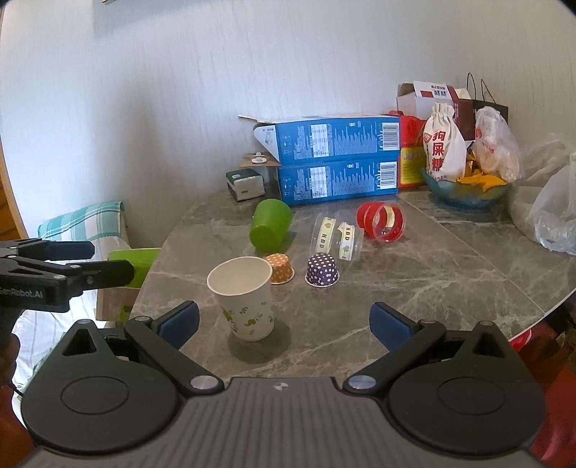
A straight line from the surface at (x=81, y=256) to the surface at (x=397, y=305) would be 14.4 in long.
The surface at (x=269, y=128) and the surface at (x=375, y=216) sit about 12.4 in from each other.
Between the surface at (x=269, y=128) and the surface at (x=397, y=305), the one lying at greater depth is the surface at (x=269, y=128).
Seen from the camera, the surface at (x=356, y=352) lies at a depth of 10.2 in.
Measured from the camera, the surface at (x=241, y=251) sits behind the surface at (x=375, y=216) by 2.9 in.
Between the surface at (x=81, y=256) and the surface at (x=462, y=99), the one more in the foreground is the surface at (x=81, y=256).
